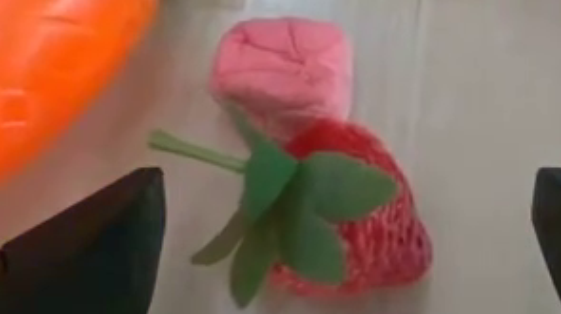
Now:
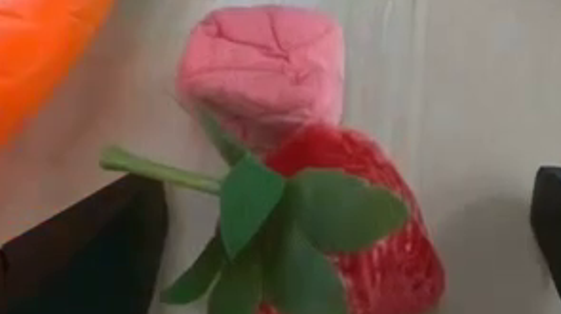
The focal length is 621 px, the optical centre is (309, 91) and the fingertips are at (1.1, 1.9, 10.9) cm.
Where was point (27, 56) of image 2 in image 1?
[86, 56]
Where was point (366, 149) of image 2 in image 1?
[367, 139]
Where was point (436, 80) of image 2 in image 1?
[434, 85]
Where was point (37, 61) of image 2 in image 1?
[93, 61]
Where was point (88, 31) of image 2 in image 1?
[135, 36]
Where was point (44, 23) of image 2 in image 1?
[100, 29]
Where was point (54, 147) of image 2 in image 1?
[105, 133]
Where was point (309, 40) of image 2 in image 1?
[322, 48]
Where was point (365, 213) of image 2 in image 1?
[362, 189]
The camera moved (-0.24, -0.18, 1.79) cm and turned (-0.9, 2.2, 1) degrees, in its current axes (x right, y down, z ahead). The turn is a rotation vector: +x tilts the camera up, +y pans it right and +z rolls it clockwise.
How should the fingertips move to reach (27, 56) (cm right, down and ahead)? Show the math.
Same point in image 1: (86, 56)
Lens distortion: small
Corrected for the turn = (86, 56) rotated by (0.9, -2.2, -1) degrees = (58, 50)
Disparity in x = 58 - 27 = 31 px
Pixels from centre = 58 - 309 = -251 px
Depth = (focal length * move right - pixels from centre * move ahead) / disparity = (621 * (-0.24) - (-251) * 1.79) / 31 = (-149.04 - (-449.29)) / 31 = 300.25 / 31 = 9.7 cm
Right of the camera = (x - centre x) * depth / focal length = (27 - 309) * 9.7 / 621 = -4.4 cm
Down from the camera = (y - centre y) * depth / focal length = (56 - 91) * 9.7 / 621 = -0.5 cm
Offset = (right, down, depth) - fingertips = (-4.4, -0.5, 9.7) - (1.1, 1.9, 10.9) = (-5.5, -2.4, -1.2) cm
Between the fingers? no
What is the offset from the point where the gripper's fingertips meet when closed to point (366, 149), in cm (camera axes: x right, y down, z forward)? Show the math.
Same point in image 1: (367, 139)
Lens distortion: small
Corrected for the turn = (367, 139) rotated by (0.9, -2.2, -1) degrees = (344, 128)
Disparity in x = 344 - 366 = -22 px
Pixels from centre = 344 - 309 = 35 px
Depth = (focal length * move right - pixels from centre * move ahead) / disparity = (621 * (-0.24) - 35 * 1.79) / (-22) = (-149.04 - 62.65) / (-22) = -211.69 / (-22) = 9.6 cm
Right of the camera = (x - centre x) * depth / focal length = (366 - 309) * 9.6 / 621 = 0.9 cm
Down from the camera = (y - centre y) * depth / focal length = (149 - 91) * 9.6 / 621 = 0.9 cm
Offset = (right, down, depth) - fingertips = (0.9, 0.9, 9.6) - (1.1, 1.9, 10.9) = (-0.2, -1.0, -1.3) cm
Between the fingers? maybe
